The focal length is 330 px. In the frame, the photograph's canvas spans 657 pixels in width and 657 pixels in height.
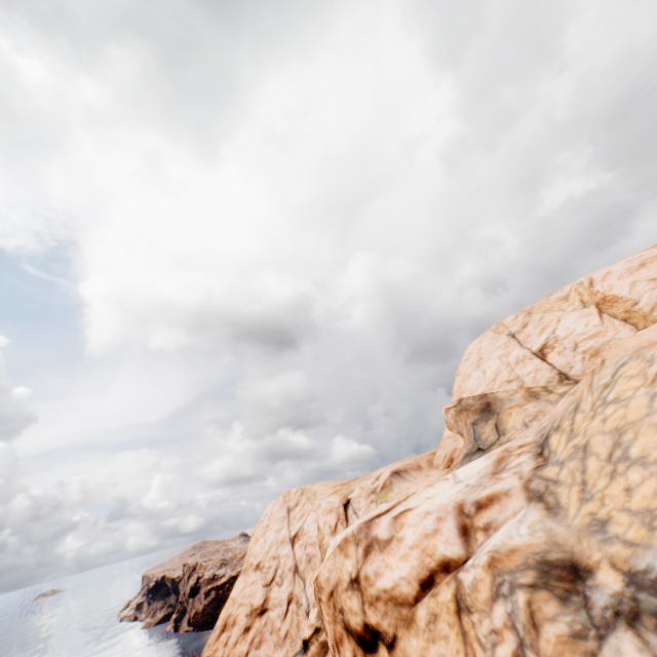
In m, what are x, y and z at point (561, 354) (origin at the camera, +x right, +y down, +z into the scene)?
(21.17, 2.38, 29.91)

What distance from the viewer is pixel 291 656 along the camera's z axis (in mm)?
35438

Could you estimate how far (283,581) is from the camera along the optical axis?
41719mm

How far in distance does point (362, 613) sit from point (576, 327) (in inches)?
1140

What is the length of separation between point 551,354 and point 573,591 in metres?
26.9

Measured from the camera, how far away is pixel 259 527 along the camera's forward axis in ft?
165

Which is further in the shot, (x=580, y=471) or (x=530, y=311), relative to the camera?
(x=530, y=311)

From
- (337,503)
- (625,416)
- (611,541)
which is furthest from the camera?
(337,503)

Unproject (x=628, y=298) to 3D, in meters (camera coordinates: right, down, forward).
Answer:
(22.84, -2.30, 24.98)

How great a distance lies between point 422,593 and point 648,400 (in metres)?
9.96

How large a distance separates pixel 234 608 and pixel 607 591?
168 ft

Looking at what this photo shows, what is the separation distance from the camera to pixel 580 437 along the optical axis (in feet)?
36.5

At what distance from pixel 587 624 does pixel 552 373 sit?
86.5 feet

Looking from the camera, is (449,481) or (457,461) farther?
(457,461)

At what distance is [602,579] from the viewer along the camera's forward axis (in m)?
8.02

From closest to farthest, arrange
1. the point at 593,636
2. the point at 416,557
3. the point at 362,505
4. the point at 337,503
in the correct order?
the point at 593,636 < the point at 416,557 < the point at 362,505 < the point at 337,503

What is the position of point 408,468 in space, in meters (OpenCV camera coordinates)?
(8.17, 14.38, 33.72)

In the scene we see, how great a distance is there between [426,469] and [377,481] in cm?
529

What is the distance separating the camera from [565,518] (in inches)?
391

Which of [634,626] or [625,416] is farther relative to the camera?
[625,416]

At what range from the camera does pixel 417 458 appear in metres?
35.5

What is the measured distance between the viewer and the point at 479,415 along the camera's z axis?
31.0m

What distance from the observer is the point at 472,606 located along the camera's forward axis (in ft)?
33.1
